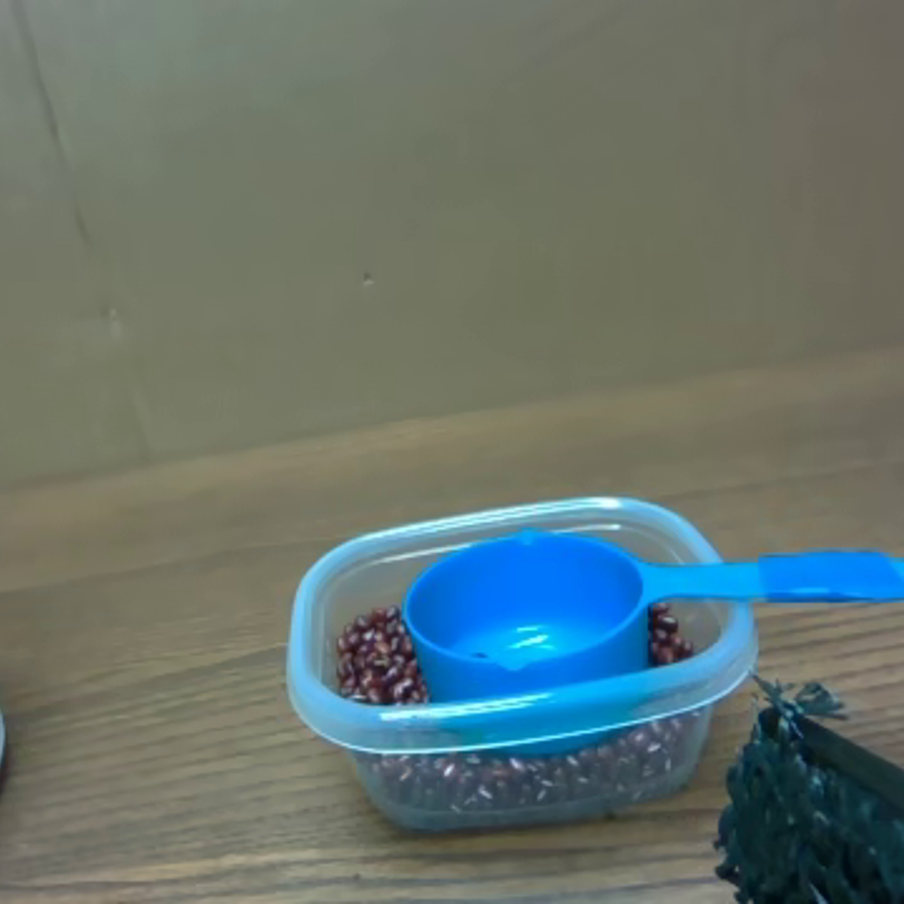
Input: Which way, and how far, should the hand shift sideways to be centered on the scoop? Answer in a sentence.
Output: To line the gripper up with the scoop, it needs to move 72 millimetres to the right.
Input: Given the gripper's current pointing direction, how far ahead of the fingertips is the scoop? Answer in a sentence.
Output: The forward distance from the fingertips along the gripper's pointing direction to the scoop is 209 millimetres.
